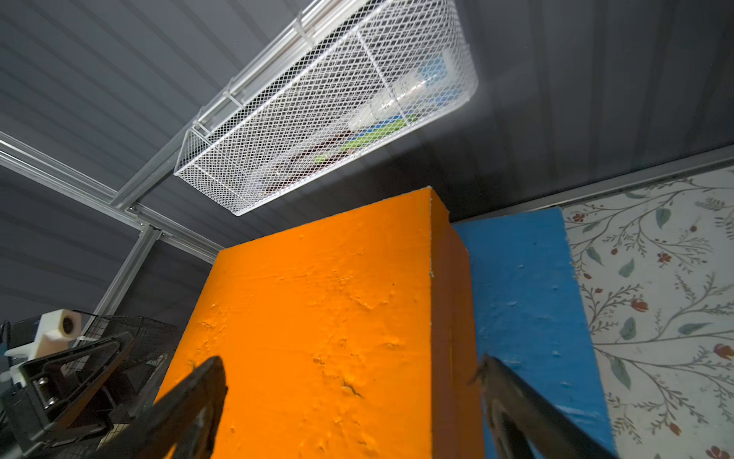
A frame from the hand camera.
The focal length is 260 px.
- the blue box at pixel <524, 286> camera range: 236 mm
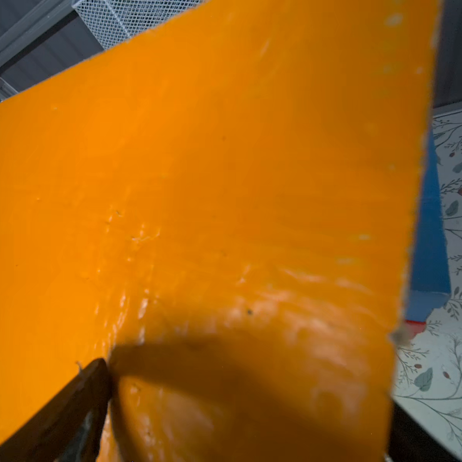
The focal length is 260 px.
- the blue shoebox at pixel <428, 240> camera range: 230 mm
